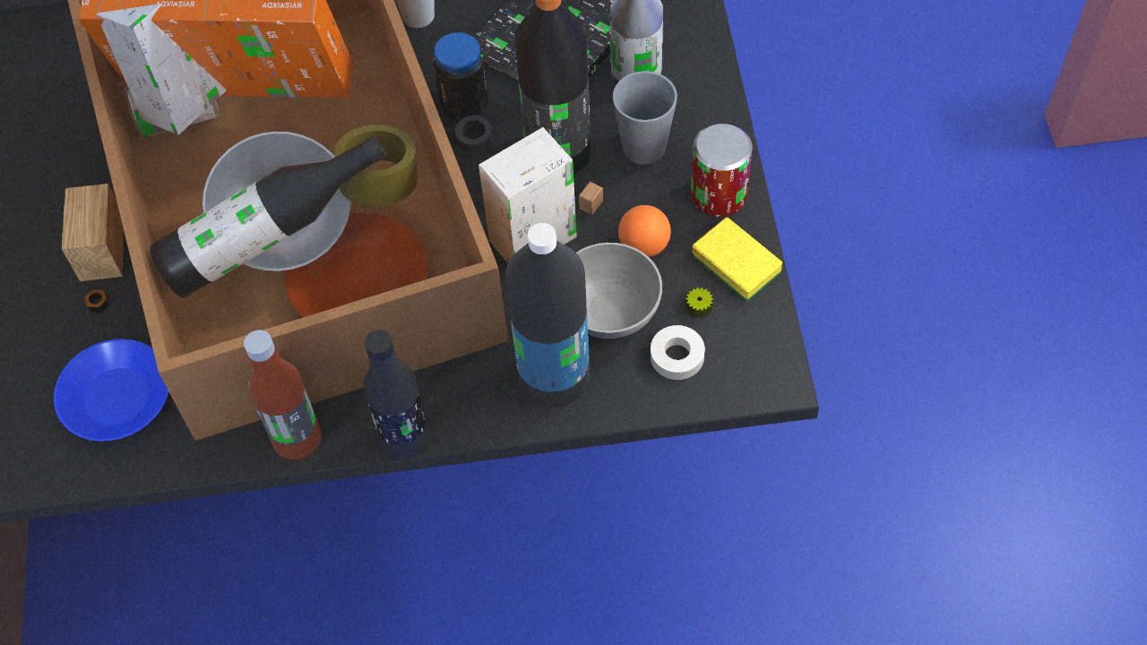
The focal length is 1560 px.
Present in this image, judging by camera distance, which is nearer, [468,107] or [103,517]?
[468,107]

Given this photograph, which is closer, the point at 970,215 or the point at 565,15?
the point at 565,15

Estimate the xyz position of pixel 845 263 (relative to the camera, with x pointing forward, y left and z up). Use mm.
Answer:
(2915, -507, 110)

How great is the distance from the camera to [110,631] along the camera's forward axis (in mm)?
2591

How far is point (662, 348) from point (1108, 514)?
3.659 feet

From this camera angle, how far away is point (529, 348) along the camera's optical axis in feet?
5.88

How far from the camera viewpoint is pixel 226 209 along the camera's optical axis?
185.9 centimetres

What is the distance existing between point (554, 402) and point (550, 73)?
15.72 inches

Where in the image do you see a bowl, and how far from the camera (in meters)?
[619,289], 1.980 meters

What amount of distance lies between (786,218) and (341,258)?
1193 mm

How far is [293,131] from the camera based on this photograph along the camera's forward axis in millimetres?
2128

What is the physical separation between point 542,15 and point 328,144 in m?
0.42

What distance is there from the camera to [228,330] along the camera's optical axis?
1.97 m

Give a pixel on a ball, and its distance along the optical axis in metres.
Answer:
(645,229), 1.956 metres

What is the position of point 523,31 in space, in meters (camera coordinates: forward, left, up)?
(1.878, 0.060, 0.350)

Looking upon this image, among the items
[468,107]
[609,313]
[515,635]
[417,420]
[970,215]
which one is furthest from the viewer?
[970,215]

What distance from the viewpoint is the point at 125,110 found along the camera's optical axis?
2.16 metres

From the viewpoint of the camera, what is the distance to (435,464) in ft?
6.20

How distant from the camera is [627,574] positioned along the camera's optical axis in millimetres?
2613
